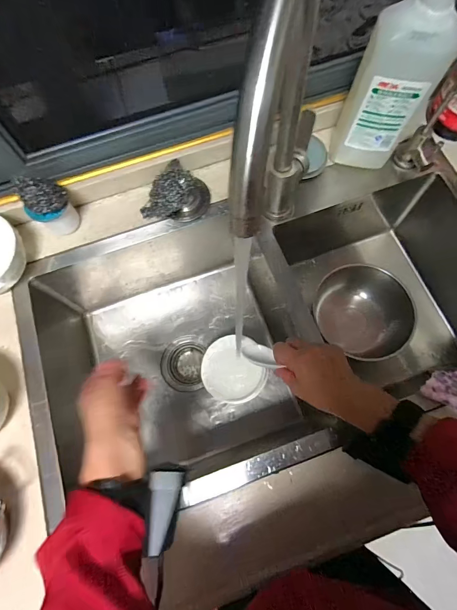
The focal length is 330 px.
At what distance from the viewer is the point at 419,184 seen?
23.18 inches

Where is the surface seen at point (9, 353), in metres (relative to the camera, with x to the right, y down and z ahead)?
(-0.323, 0.071, 0.480)

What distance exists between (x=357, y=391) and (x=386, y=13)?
0.427 meters

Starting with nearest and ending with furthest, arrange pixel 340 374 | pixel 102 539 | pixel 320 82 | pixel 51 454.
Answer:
pixel 102 539
pixel 340 374
pixel 51 454
pixel 320 82

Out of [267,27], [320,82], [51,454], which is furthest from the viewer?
[320,82]

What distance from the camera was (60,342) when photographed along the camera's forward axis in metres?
0.667

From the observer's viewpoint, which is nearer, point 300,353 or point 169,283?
point 300,353

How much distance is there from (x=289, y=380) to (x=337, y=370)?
6.5cm

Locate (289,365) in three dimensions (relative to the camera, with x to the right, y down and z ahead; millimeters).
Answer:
(77, 77, 413)

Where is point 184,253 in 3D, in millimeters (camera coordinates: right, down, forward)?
(-93, -108, 679)

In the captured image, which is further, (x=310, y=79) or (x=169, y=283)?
(x=169, y=283)

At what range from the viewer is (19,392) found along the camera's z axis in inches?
18.14

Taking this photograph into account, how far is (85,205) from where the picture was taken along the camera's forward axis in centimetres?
54.9

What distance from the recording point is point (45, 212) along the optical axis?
46.0 centimetres

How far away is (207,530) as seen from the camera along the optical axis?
1.288ft

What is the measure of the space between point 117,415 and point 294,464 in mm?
234

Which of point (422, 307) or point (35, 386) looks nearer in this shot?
point (35, 386)

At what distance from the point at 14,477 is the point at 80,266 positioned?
1.251 ft

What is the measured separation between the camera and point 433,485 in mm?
321

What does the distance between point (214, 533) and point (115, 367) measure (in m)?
0.235

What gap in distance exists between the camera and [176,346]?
0.663 metres

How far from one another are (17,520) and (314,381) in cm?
41.5

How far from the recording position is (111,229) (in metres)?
0.546
